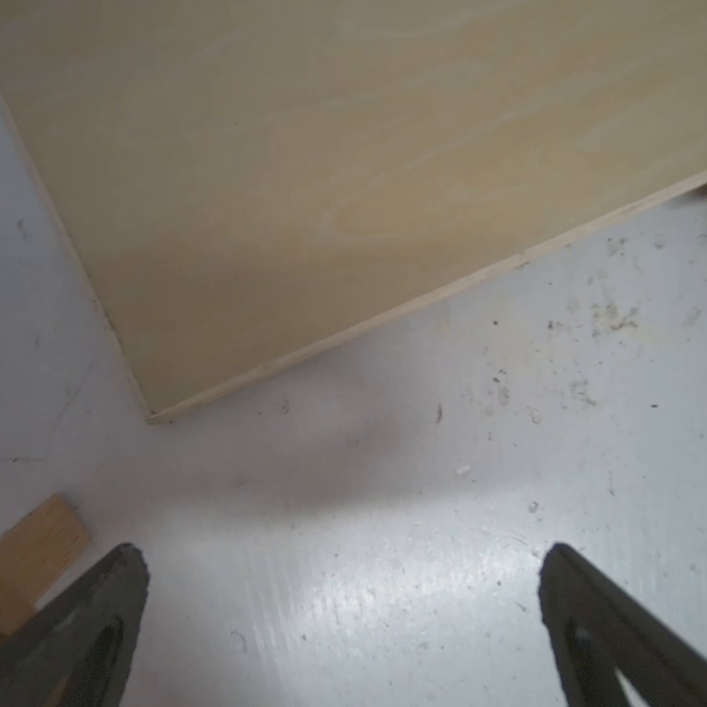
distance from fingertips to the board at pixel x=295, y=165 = 11.5 centimeters.
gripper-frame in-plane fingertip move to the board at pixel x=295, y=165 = Left by 0.5 centimeters, then up by 8.5 centimeters.
